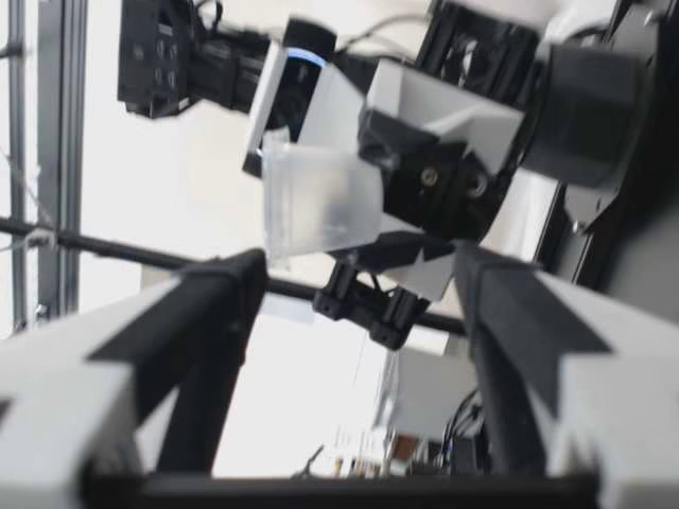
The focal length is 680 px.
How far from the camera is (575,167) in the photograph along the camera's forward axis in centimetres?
56.8

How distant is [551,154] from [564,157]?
1.2 cm

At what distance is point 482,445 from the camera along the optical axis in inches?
35.62

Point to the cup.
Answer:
[317,202]

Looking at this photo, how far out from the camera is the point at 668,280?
18.40 inches

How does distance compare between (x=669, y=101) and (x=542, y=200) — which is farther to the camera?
(x=542, y=200)

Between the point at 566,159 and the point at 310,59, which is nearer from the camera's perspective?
the point at 310,59

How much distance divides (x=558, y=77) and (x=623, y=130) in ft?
0.220

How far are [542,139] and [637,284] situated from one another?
0.457 feet

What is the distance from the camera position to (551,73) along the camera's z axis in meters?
0.547

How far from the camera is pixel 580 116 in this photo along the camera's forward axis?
0.543 metres

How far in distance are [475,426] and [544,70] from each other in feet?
1.845

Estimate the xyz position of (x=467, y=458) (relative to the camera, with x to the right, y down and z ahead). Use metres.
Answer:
(0.176, 0.261, 0.907)

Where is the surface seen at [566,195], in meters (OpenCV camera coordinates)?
(0.233, -0.070, 0.686)

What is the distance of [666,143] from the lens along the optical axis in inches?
20.60

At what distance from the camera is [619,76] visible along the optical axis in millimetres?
543

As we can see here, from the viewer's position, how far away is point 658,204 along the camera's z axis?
51.7 cm

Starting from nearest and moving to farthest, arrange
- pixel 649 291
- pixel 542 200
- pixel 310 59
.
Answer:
1. pixel 310 59
2. pixel 649 291
3. pixel 542 200
